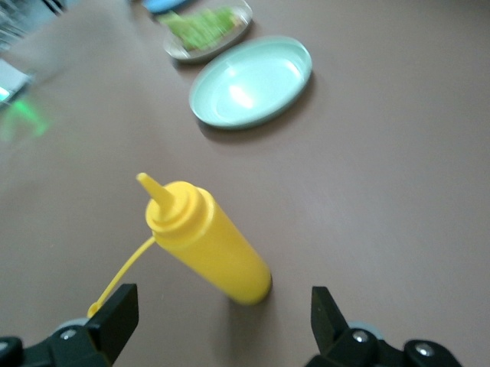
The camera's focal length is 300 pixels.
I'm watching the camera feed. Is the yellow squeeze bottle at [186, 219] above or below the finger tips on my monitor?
In the photo, the yellow squeeze bottle at [186, 219] is above the finger tips.

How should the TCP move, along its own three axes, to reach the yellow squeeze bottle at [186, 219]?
Move the gripper 2.5 cm left, 3.7 cm up and 1.6 cm forward.

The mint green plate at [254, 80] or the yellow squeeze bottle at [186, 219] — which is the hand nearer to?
That's the yellow squeeze bottle.

